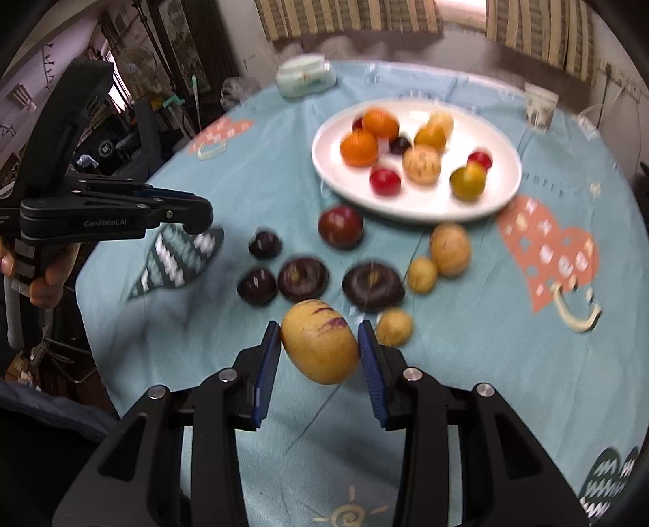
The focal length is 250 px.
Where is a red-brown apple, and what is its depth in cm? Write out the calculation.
Pixel: (340, 226)
Edges: (317, 227), (363, 227)
Apparent size = 363 − 317 = 46 px
Physical size ≈ 4.0 cm
Distance = focal length × physical size / apparent size = 250 × 4.0 / 46 = 21.7 cm
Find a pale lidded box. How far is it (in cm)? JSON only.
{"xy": [304, 76], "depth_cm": 40.8}
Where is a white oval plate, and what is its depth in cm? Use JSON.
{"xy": [502, 195], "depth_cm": 19.1}
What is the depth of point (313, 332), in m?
0.106
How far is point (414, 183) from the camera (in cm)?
24.5
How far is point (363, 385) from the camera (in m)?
0.164
